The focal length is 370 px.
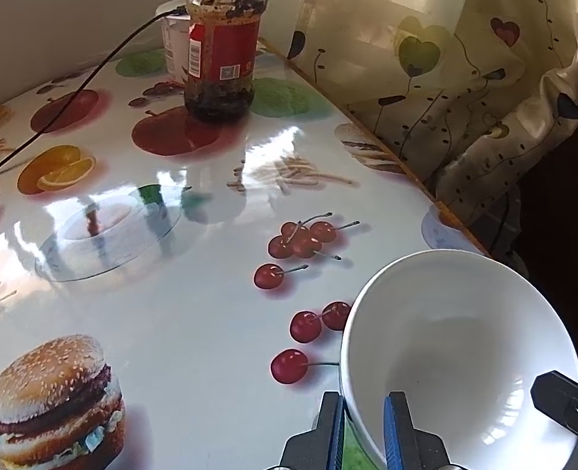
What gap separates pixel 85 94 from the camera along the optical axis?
1.180 ft

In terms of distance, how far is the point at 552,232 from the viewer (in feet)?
2.43

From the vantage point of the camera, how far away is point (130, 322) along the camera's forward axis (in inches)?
7.67

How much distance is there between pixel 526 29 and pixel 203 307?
1.772ft

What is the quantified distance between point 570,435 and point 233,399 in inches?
6.36

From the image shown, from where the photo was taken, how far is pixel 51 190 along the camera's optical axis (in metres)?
0.26

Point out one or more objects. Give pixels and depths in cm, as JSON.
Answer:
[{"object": "white bowl", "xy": [459, 351], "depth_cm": 14.8}]

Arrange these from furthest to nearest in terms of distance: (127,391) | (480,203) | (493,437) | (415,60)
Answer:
(480,203) → (415,60) → (127,391) → (493,437)

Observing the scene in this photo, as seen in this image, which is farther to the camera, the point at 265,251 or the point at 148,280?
the point at 265,251

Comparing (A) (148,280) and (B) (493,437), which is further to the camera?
(A) (148,280)

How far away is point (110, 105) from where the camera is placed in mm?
344

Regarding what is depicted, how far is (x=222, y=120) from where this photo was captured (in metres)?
0.33

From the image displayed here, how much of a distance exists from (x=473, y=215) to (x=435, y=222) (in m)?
0.26

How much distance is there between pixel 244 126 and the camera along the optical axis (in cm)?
32.7

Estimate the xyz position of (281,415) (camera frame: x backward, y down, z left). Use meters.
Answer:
(-0.169, 0.089, 0.006)

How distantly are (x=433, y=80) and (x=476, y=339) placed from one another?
0.36 metres

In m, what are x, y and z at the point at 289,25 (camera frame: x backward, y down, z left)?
(-0.457, -0.292, 0.013)

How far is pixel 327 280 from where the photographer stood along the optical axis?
22.6 cm
